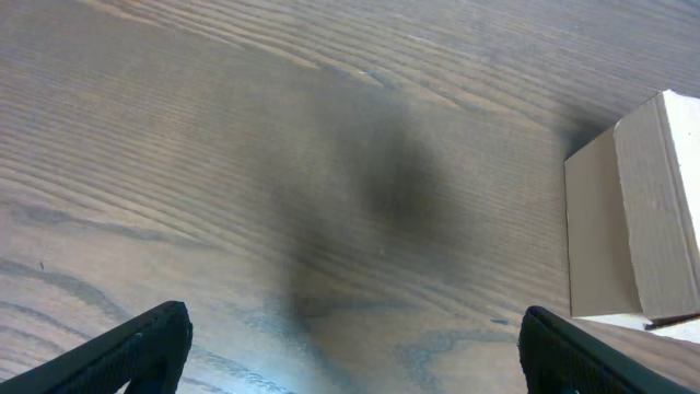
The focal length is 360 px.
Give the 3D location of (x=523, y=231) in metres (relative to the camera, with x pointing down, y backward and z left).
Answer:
(0.027, -0.283, -0.136)

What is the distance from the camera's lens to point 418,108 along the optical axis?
1.045 ft

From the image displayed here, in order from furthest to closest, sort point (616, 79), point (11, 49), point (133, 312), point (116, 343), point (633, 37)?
point (633, 37) → point (616, 79) → point (11, 49) → point (133, 312) → point (116, 343)

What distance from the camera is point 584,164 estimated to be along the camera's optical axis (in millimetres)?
279

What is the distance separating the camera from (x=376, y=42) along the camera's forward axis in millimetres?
343

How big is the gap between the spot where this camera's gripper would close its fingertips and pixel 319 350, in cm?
16.3

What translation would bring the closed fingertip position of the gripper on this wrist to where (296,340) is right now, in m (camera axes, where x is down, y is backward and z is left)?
(0.064, -0.146, 0.037)

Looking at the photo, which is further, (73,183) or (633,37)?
(633,37)

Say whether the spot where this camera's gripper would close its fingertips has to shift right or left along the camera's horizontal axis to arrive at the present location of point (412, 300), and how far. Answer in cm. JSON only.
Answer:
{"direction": "right", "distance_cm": 4.4}

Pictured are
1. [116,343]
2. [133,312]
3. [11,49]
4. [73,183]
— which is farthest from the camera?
[11,49]

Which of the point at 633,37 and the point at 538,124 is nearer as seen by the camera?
the point at 538,124

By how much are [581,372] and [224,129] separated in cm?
28.7

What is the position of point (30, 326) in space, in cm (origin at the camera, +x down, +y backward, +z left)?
(8.5, -23.2, 21.3)

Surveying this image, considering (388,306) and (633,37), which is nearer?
(388,306)

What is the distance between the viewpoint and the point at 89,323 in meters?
0.235

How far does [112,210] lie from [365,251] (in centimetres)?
19.3

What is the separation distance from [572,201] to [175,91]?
34.6cm

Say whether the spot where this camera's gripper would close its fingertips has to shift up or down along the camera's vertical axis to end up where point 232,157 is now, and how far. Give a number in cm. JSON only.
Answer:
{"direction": "up", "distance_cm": 6.7}

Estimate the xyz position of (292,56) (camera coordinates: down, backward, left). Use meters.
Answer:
(-0.131, -0.329, 0.056)

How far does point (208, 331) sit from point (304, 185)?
124mm

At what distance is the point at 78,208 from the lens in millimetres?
263

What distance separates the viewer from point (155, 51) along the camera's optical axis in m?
0.320

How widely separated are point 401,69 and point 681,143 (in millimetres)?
214

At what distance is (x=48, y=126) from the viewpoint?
0.285 m

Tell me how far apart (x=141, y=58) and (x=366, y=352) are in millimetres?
314

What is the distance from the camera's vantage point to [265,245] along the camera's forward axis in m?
0.264

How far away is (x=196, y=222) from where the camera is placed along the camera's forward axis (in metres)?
0.266
